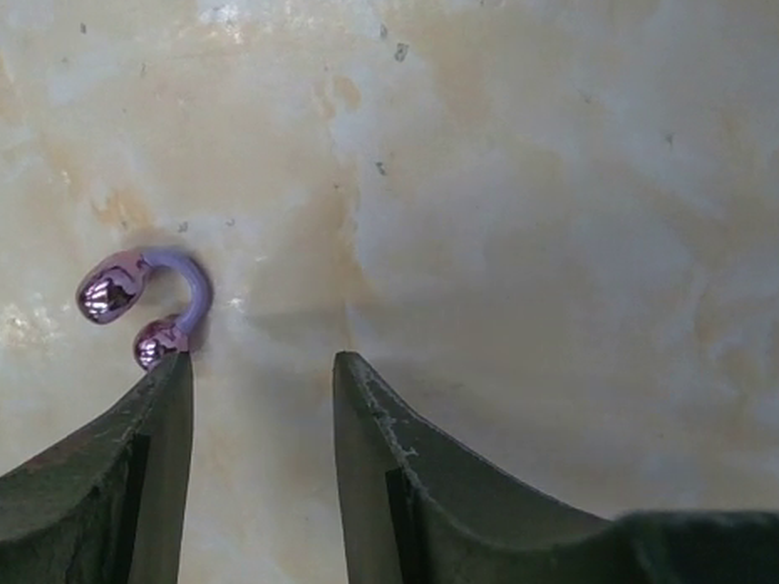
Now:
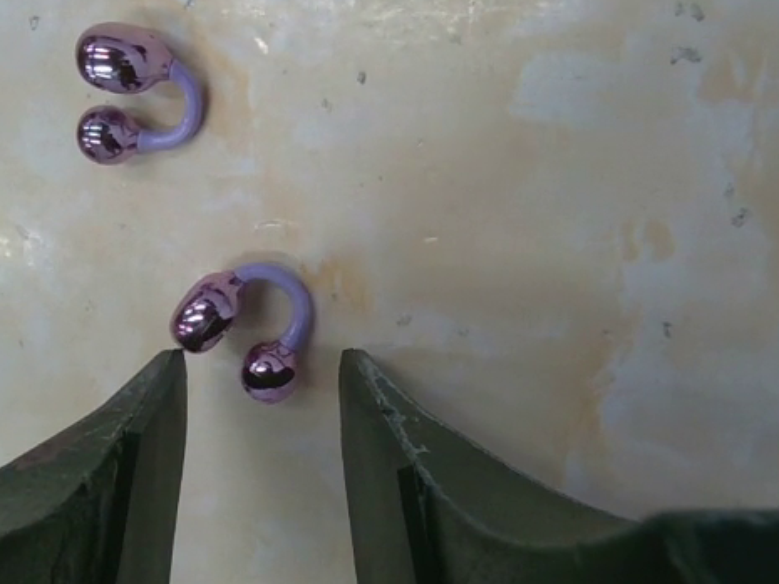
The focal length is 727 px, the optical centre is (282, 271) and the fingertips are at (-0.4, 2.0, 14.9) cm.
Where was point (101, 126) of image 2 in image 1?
out of view
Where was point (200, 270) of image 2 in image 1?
[22, 238]
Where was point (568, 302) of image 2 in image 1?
[298, 169]
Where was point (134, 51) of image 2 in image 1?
out of view
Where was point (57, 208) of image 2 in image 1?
out of view
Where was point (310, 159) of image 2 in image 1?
[69, 112]
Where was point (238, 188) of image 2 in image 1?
[24, 154]
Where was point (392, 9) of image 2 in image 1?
out of view
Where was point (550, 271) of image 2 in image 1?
[276, 148]
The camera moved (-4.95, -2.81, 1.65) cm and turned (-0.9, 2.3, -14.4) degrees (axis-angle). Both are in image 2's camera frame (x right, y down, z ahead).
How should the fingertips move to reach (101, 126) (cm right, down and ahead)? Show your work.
Match in image 1: out of view, so can't triangulate
Depth ≈ 14.9 cm
Right of the camera = (x - centre x) · depth / focal length = (101 - 282) · 14.9 / 727 = -3.7 cm
Down from the camera = (y - centre y) · depth / focal length = (126 - 271) · 14.9 / 727 = -3.0 cm
Offset = (right, down, depth) - fingertips = (-3.7, -3.0, 14.9) - (-0.4, 2.0, 14.9) = (-3.3, -5.0, 0.0) cm
Between the fingers? no
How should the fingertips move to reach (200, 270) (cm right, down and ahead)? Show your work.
Match in image 1: (22, 238)
Lens distortion: small
Without the rotation = (22, 238) rotated by (0.9, -2.3, 14.4) degrees = (7, 158)
Disparity in x = 7 - 200 = -193 px
Pixels from centre = 7 - 282 = -275 px
Depth = (focal length · move right - pixels from centre · move ahead) / disparity = (727 · (-4.95) - (-275) · 1.65) / (-193) = (-3598.65 - (-453.75)) / (-193) = -3144.9 / (-193) = 16.3 cm
Right of the camera = (x - centre x) · depth / focal length = (200 - 282) · 16.3 / 727 = -1.8 cm
Down from the camera = (y - centre y) · depth / focal length = (270 - 271) · 16.3 / 727 = 0.0 cm
Offset = (right, down, depth) - fingertips = (-1.8, 0.0, 16.3) - (-0.4, 2.0, 14.9) = (-1.4, -2.0, 1.4) cm
Between the fingers? no
